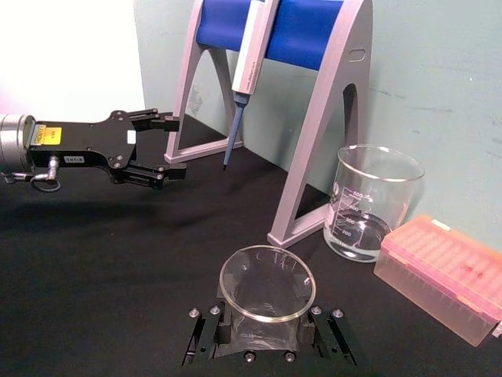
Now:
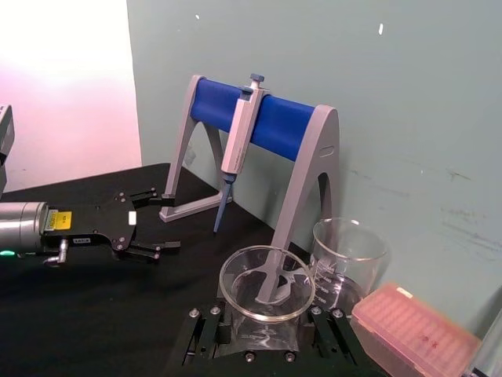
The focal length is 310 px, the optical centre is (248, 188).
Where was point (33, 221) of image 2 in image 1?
[15, 132]
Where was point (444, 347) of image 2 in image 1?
[491, 276]
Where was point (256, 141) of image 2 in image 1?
[272, 55]
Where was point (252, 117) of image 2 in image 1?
[268, 24]
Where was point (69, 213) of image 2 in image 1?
[59, 129]
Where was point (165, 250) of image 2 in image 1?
[170, 173]
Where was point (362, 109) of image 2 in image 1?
[398, 12]
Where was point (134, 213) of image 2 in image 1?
[134, 132]
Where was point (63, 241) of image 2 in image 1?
[53, 158]
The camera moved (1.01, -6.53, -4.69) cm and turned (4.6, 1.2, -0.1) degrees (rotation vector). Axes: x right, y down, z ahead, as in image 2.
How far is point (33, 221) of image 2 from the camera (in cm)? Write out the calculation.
Same point in image 1: (15, 132)
Lens distortion: small
Corrected for the turn = (15, 132) rotated by (-4.6, -1.2, 0.1) degrees = (7, 156)
Shift in y = 156 − 221 = -65 px
Pixels from centre = 156 − 188 = -32 px
Depth = (focal length × move down − pixels from centre × move ahead) ÷ shift = (310 × (-6.53) − (-32) × (-4.69)) ÷ (-65) = (-2024.3 − 150.08) ÷ (-65) = -2174.38 ÷ (-65) = 33.5 cm
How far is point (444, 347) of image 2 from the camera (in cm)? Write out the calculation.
Same point in image 1: (491, 276)
Lens distortion: small
Corrected for the turn = (491, 276) rotated by (-4.6, -1.2, 0.1) degrees = (487, 302)
Shift in y = 302 − 347 = -45 px
Pixels from centre = 302 − 188 = 114 px
Depth = (focal length × move down − pixels from centre × move ahead) ÷ shift = (310 × (-6.53) − 114 × (-4.69)) ÷ (-45) = (-2024.3 − (-534.66)) ÷ (-45) = -1489.64 ÷ (-45) = 33.1 cm
